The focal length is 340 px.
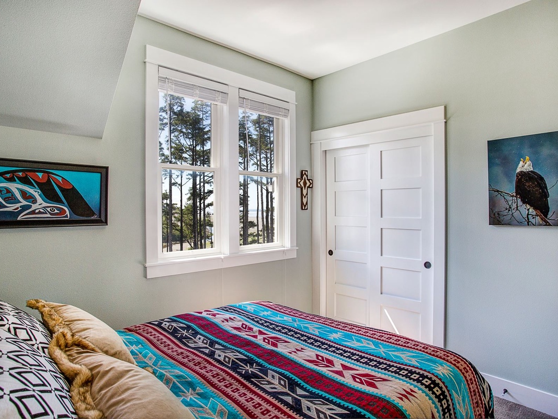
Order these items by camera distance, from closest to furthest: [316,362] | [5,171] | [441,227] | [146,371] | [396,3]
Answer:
[146,371] < [316,362] < [5,171] < [396,3] < [441,227]

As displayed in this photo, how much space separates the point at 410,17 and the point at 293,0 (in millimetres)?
942

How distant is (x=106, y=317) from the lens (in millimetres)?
2367

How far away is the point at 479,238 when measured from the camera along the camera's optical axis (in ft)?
8.81

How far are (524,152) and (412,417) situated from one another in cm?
209

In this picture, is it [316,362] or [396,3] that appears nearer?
[316,362]

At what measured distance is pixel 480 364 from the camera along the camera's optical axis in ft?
8.83

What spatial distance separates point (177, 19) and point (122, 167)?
3.92ft

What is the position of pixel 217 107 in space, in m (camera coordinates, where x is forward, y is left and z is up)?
(3.06, 0.55, 0.91)

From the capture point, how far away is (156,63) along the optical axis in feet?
8.50

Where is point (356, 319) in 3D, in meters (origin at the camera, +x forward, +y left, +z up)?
(3.53, -0.79, -1.12)

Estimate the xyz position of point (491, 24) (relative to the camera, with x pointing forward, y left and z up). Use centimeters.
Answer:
(262, -161, 141)

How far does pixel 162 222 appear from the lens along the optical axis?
274 centimetres

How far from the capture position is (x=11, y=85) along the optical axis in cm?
180

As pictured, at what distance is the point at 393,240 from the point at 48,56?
2.89 metres

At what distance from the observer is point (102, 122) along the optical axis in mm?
2242

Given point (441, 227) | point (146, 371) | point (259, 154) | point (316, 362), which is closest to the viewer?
point (146, 371)

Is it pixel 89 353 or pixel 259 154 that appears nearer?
pixel 89 353

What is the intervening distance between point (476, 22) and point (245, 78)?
1940mm

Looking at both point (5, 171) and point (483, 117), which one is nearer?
point (5, 171)

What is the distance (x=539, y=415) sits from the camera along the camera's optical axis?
235 centimetres

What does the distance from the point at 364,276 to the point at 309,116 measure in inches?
72.8

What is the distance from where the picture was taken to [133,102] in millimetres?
2507
